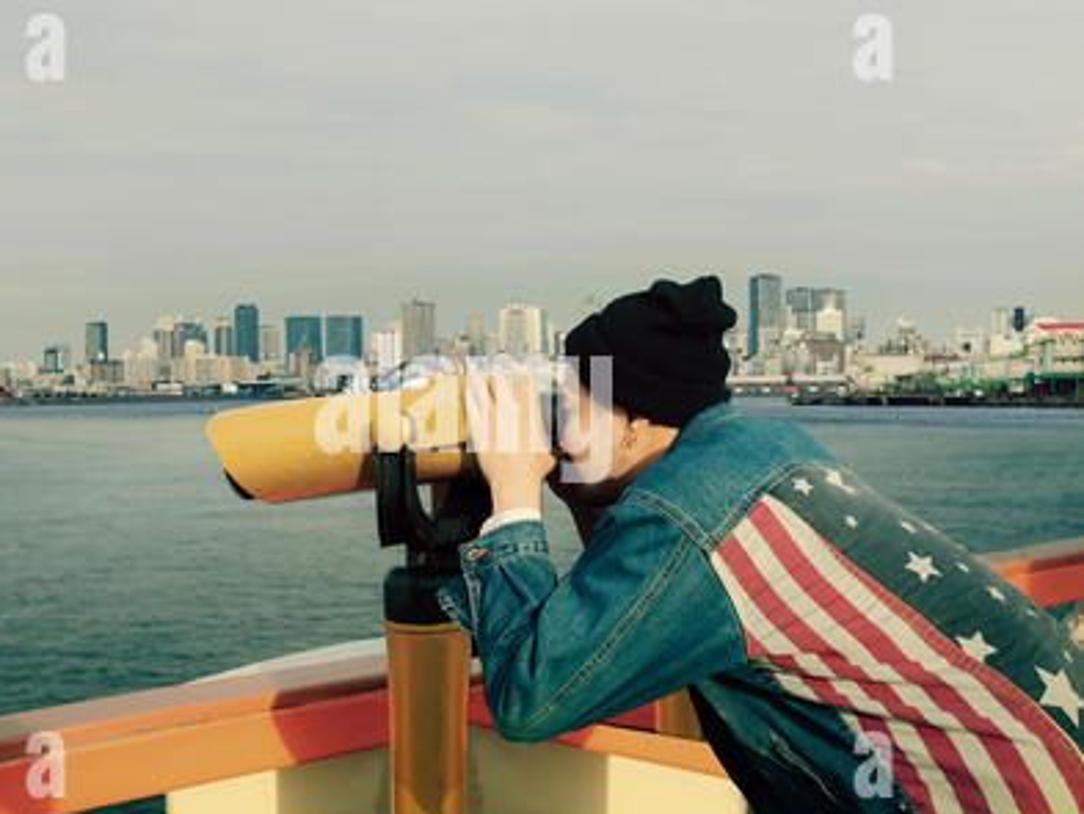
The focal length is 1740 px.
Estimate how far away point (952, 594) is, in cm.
227.4
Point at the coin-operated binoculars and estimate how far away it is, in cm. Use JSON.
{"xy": [428, 542], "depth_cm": 282.0}
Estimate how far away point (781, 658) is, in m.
2.29
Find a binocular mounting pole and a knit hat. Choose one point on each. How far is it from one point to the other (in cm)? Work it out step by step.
Binocular mounting pole: at (426, 641), depth ≈ 283.0 cm
Knit hat: at (660, 349), depth ≈ 243.3 cm
Offset in the image plane ≈ 56.6 cm
Depth offset = 283.0 − 243.3 = 39.7 cm
Straight-line distance = √(offset in the image plane² + depth offset²) = √(56.6² + 39.7²) = 69.1 cm
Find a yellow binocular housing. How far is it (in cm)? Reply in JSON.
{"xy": [340, 440], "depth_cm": 274.5}
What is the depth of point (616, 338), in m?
2.44
